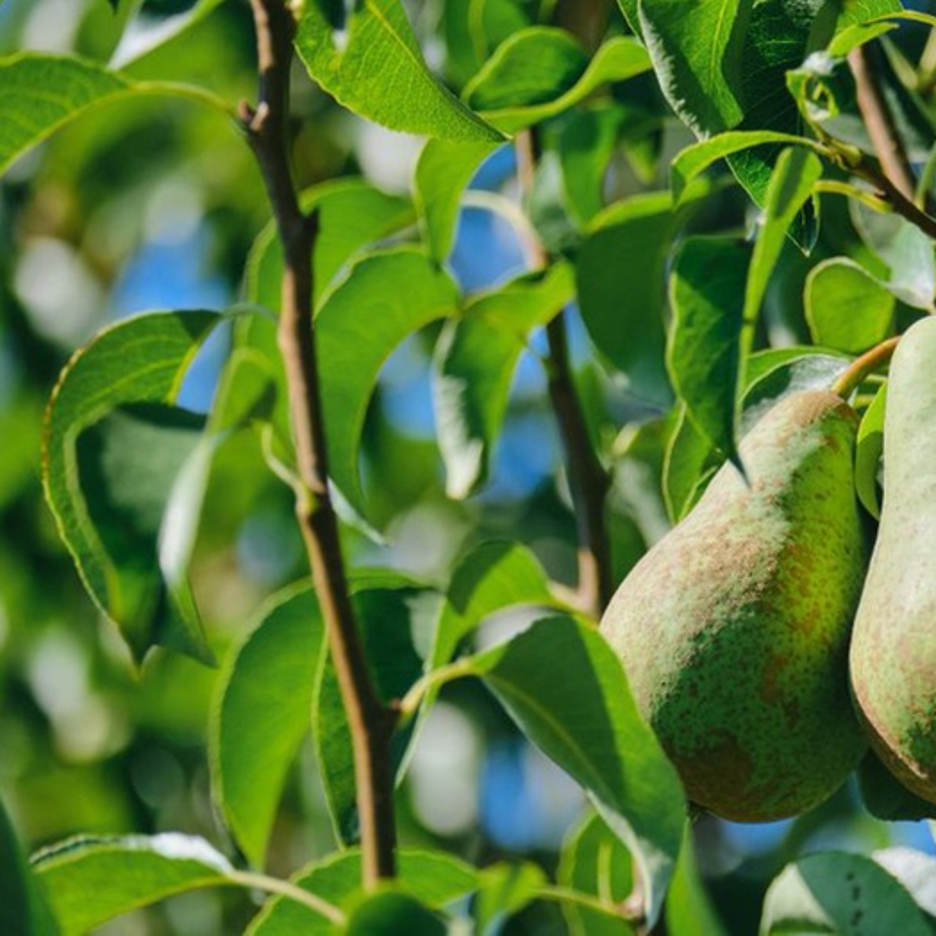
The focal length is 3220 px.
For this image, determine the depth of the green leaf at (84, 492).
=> approx. 72.2cm
